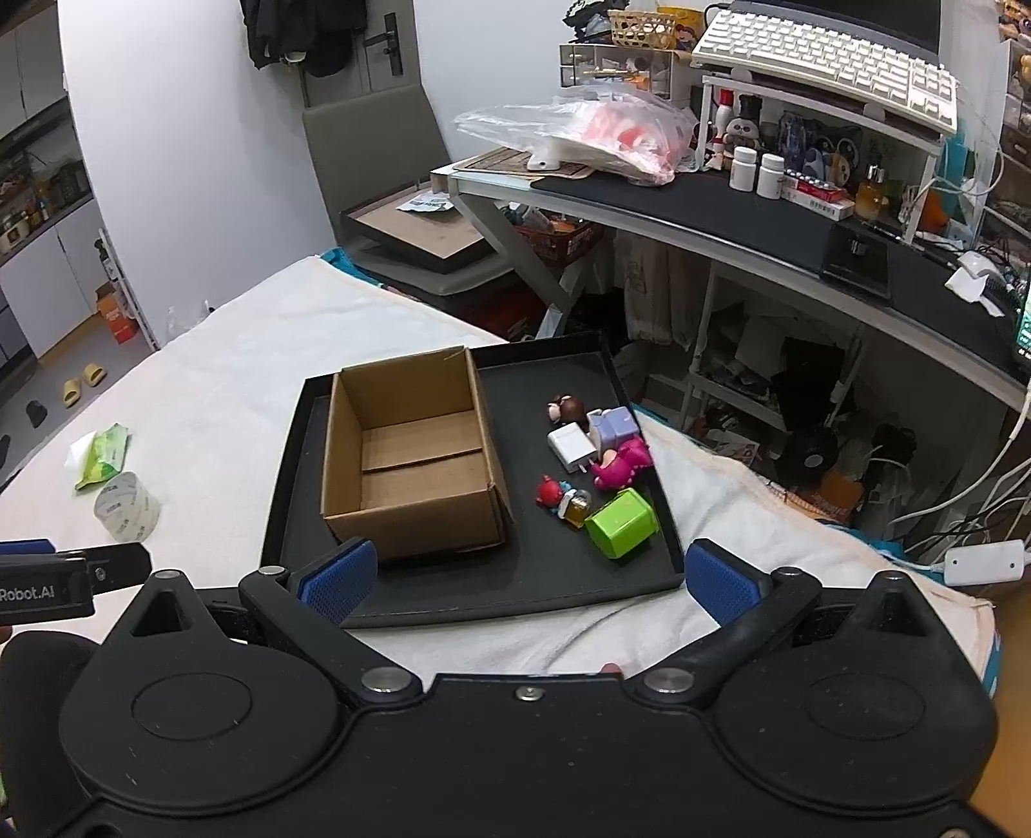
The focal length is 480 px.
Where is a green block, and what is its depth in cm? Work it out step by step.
Location: (620, 522)
Opposite edges: (606, 503), (638, 545)
Size in the image = sqrt((638 - 606)^2 + (545 - 503)^2) = 53 px
True size: about 5.0 cm
Distance from the camera = focal length * true size / size in the image = 480 * 5.0 / 53 = 45.3 cm
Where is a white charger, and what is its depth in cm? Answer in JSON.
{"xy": [570, 448], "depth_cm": 52.5}
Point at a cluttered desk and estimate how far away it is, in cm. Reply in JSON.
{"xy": [740, 212], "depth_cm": 47.8}
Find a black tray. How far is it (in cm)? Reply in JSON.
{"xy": [554, 579], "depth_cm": 44.1}
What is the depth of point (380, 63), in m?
1.13
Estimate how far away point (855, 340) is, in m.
0.61
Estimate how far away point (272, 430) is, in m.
0.60
